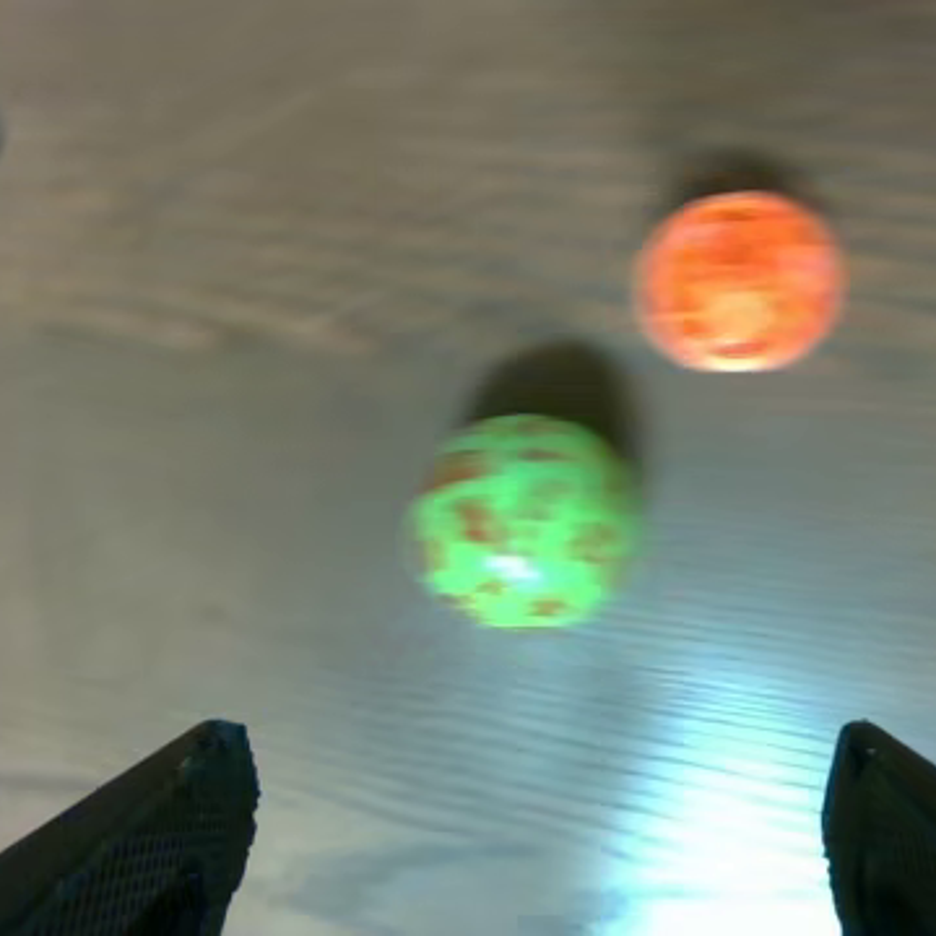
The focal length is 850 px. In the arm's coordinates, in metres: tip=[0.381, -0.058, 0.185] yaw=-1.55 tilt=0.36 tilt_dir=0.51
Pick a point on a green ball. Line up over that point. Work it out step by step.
Green ball: pixel (526, 516)
Going straight down, the gripper lands at: (612, 515)
Error right in the image ≈ -0.022 m
Error up in the image ≈ 0.001 m
Image right, in the arm's axes = (cos(yaw), sin(yaw)) = (cos(-1.55), sin(-1.55)) = (0.021, -1.000)
Image up, in the arm's axes = (-sin(yaw), cos(yaw)) = (1.000, 0.021)
Move = error right * image right + error up * image up = -0.022 * (0.021, -1.000) + 0.001 * (1.000, 0.021) = (0.001, 0.022) m
New position = tip + move = (0.381, -0.058) + (0.001, 0.022) = (0.382, -0.036) m
Distance to move = sqrt(0.001^2 + 0.022^2) = 0.022 m
Lined up to begin with (within 0.02 m)? 0.022 >= 0.02, so no
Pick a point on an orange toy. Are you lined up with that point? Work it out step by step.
Orange toy: pixel (739, 263)
Going straight down, the gripper lands at: (612, 515)
Error right in the image ≈ 0.034 m
Error up in the image ≈ 0.072 m
Image right, in the arm's axes = (cos(yaw), sin(yaw)) = (cos(-1.55), sin(-1.55)) = (0.021, -1.000)
Image up, in the arm's axes = (-sin(yaw), cos(yaw)) = (1.000, 0.021)
Move = error right * image right + error up * image up = 0.034 * (0.021, -1.000) + 0.072 * (1.000, 0.021) = (0.073, -0.032) m
New position = tip + move = (0.381, -0.058) + (0.073, -0.032) = (0.454, -0.090) m
Distance to move = sqrt(0.073^2 + (-0.032)^2) = 0.080 m
Lined up (within 0.02 m)? 0.080 >= 0.02, so no
